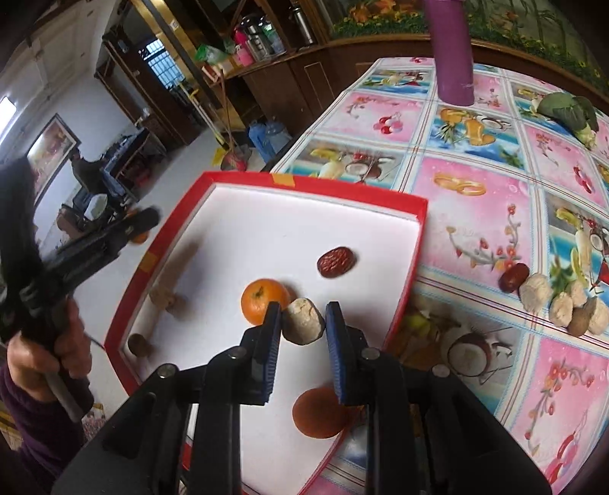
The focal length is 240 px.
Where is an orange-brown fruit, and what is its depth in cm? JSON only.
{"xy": [263, 291], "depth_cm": 15.3}
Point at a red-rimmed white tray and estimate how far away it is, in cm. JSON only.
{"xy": [238, 229], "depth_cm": 23.6}
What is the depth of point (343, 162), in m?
0.251
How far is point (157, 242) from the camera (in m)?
0.243
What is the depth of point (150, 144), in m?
3.066
